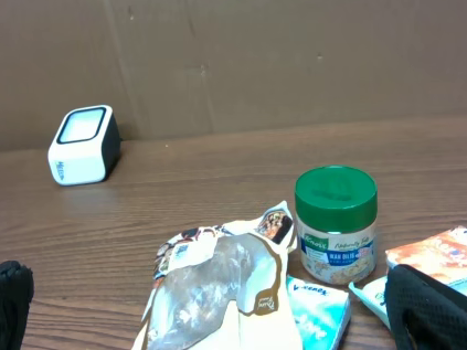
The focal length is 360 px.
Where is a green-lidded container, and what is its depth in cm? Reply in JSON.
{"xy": [335, 189], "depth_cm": 29.1}
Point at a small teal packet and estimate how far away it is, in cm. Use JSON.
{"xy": [320, 306], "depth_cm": 26.0}
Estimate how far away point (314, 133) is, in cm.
57.7
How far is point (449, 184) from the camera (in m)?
0.40
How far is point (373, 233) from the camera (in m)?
0.29
